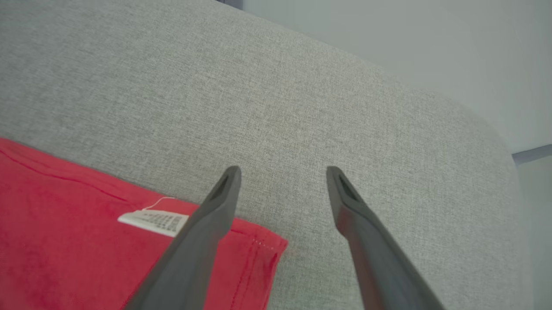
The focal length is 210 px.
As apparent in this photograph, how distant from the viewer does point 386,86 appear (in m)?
0.222

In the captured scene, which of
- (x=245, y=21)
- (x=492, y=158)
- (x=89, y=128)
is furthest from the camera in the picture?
(x=492, y=158)

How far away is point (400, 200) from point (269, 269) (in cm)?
12.3

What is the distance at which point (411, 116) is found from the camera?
21.7 centimetres

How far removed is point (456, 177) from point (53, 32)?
0.363 metres

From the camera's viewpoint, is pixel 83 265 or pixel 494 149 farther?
pixel 494 149

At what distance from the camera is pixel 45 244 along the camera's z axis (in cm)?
11.0

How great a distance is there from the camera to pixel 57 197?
0.117m

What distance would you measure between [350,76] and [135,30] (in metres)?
0.192

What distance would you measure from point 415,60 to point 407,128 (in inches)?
14.67

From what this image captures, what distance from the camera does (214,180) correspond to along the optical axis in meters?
0.144

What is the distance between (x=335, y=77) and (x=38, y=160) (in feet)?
0.751

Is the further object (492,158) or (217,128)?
(492,158)

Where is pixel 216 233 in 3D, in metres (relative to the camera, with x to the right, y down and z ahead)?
(-0.021, 0.028, 0.076)

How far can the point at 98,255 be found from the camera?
11.5 centimetres

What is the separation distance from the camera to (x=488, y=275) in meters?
0.186

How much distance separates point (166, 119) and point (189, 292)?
4.83 inches

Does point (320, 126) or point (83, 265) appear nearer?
point (83, 265)

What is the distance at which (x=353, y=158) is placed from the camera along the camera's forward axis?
18.0cm

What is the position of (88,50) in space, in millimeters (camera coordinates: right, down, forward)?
(-136, -76, 149)

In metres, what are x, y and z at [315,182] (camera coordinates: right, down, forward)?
(0.030, 0.021, 0.163)

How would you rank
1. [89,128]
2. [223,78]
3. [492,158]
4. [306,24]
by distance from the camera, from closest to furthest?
[89,128] → [223,78] → [492,158] → [306,24]

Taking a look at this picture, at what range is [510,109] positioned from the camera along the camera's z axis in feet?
1.665
